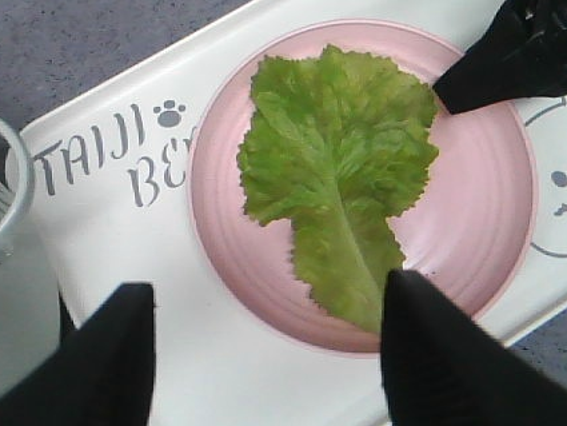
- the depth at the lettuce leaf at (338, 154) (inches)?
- 15.3in
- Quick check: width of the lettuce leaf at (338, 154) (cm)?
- 10.9cm
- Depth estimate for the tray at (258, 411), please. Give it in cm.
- 35.9cm
